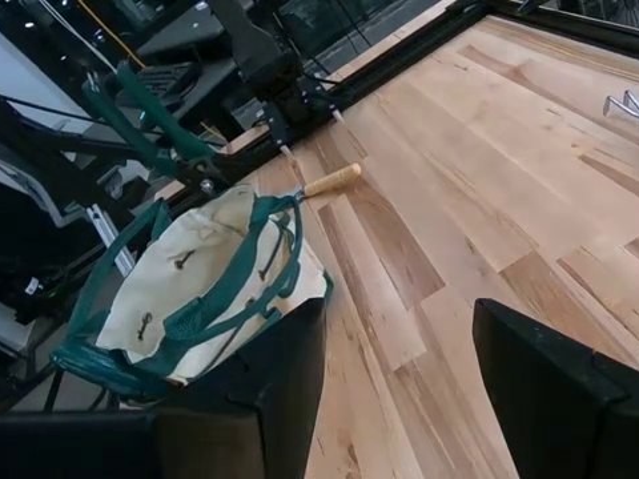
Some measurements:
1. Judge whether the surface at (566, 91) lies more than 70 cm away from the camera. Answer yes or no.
No
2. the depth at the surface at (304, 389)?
Around 8.2 cm
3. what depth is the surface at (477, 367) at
Around 32.4 cm
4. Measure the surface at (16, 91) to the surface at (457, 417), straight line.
Around 396.4 cm
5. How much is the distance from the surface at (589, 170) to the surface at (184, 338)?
Around 38.2 cm
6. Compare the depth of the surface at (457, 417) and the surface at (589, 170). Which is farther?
The surface at (589, 170)
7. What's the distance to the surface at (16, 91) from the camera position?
Around 332.6 cm
